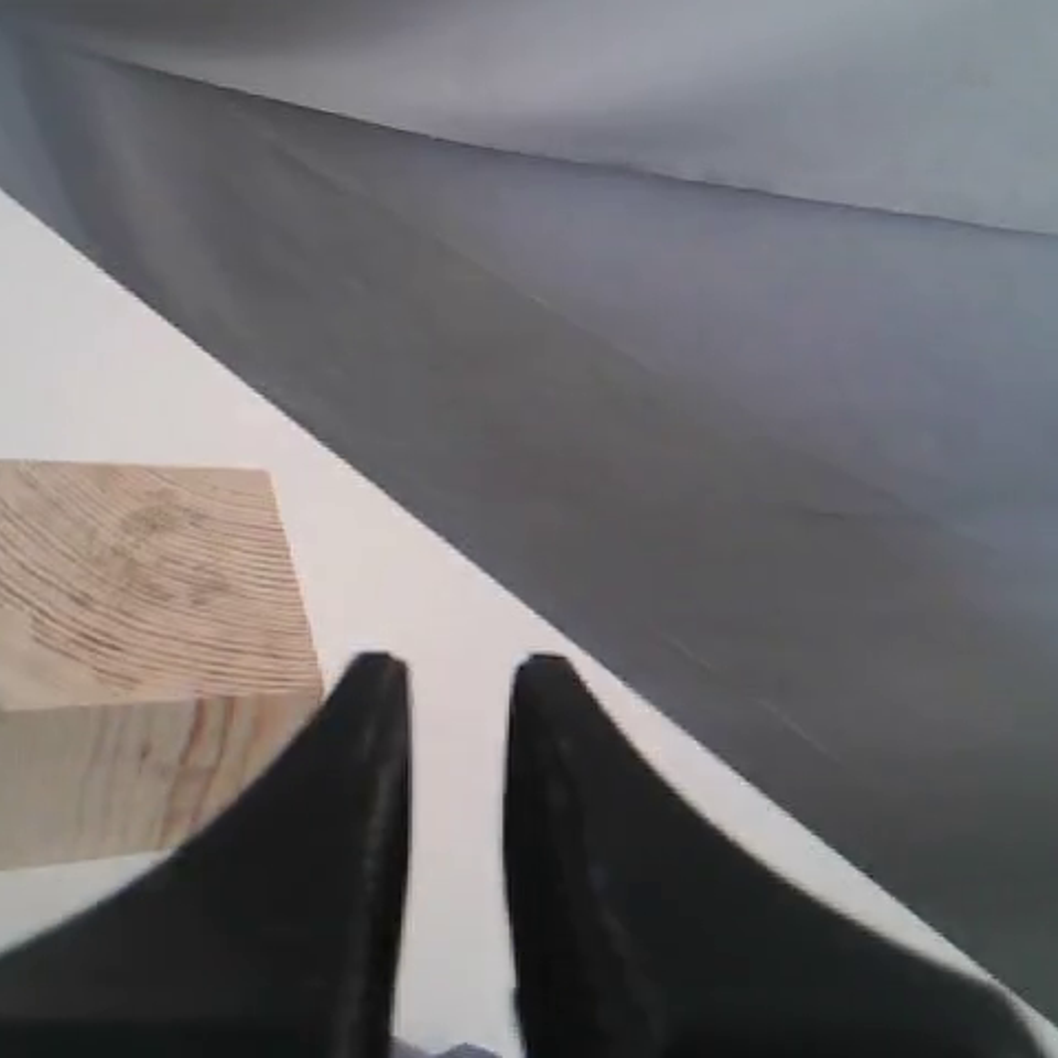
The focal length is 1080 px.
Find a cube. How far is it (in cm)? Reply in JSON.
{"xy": [137, 660], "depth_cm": 26.3}
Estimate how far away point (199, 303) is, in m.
1.118
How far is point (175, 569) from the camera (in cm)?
28.7
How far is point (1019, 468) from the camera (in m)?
0.784
